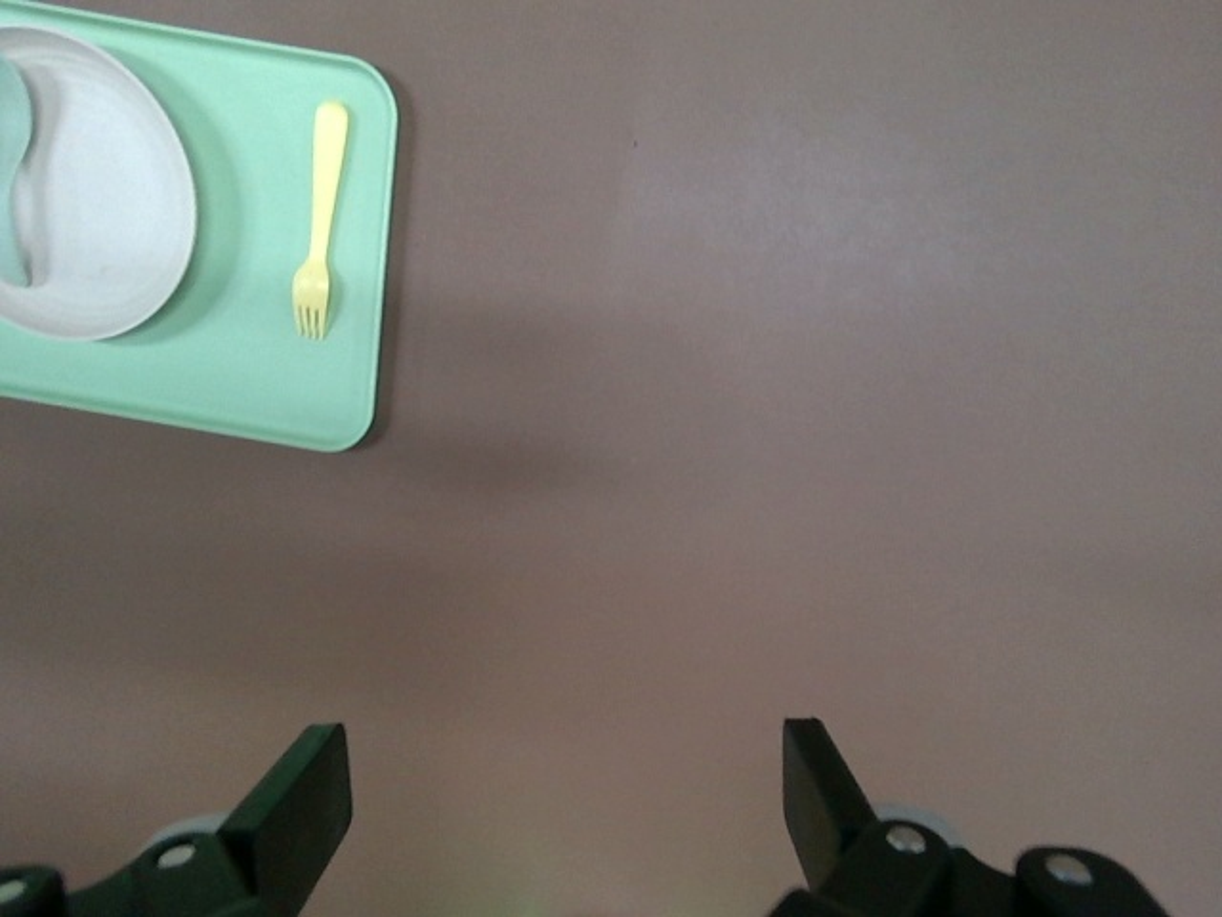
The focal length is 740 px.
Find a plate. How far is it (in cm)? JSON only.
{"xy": [104, 191], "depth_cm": 50.5}
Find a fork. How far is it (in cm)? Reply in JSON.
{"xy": [312, 281], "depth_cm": 51.1}
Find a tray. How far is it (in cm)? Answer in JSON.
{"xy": [218, 363], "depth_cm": 53.6}
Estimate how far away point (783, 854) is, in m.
0.615
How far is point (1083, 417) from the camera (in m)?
0.508
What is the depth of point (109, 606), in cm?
59.5
